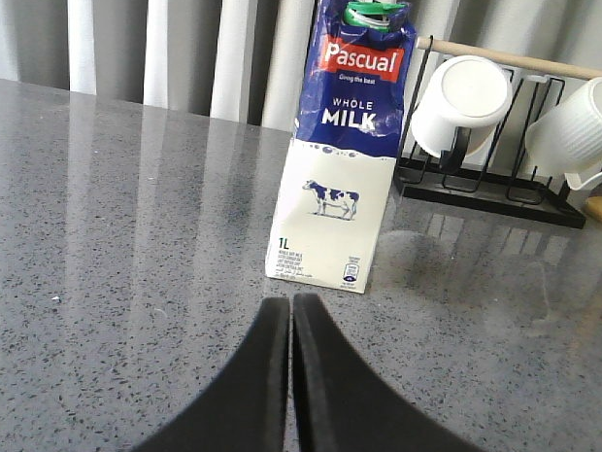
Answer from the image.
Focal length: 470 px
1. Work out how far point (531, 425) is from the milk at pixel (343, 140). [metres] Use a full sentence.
The distance of point (531, 425) from the milk at pixel (343, 140) is about 0.196 m.
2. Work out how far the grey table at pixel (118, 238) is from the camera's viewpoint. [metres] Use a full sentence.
The camera sees the grey table at pixel (118, 238) at a depth of 0.371 m.
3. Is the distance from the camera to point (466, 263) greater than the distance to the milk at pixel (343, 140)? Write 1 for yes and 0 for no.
1
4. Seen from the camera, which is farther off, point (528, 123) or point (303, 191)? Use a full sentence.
Out of point (528, 123) and point (303, 191), the one further from the camera is point (528, 123).
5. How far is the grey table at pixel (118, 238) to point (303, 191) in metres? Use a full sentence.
A straight line from the grey table at pixel (118, 238) to point (303, 191) would be 0.155 m long.
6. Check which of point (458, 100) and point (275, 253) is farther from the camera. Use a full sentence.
In this photo, of point (458, 100) and point (275, 253), the more distant one is point (458, 100).
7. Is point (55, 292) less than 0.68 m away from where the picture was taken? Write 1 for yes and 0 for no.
1
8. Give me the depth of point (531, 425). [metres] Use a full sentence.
The z-distance from the camera to point (531, 425) is 0.271 m.
